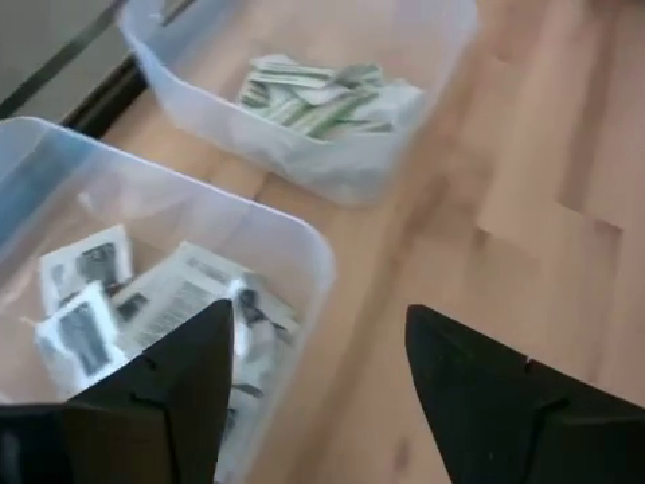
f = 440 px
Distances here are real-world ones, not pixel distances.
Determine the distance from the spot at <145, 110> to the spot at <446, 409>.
About 31.7cm, straight-line.
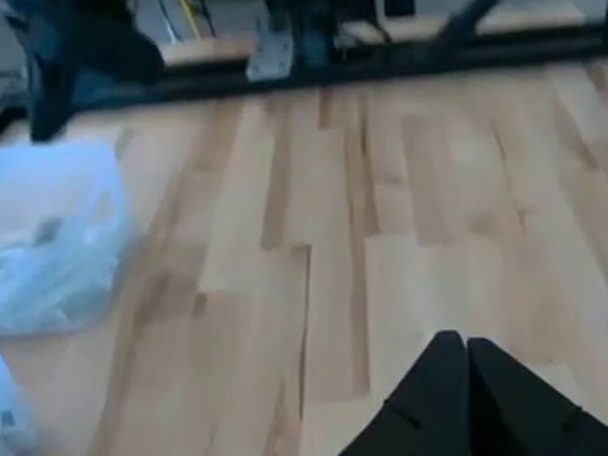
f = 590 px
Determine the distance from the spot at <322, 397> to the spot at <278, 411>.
About 2.8cm, straight-line.
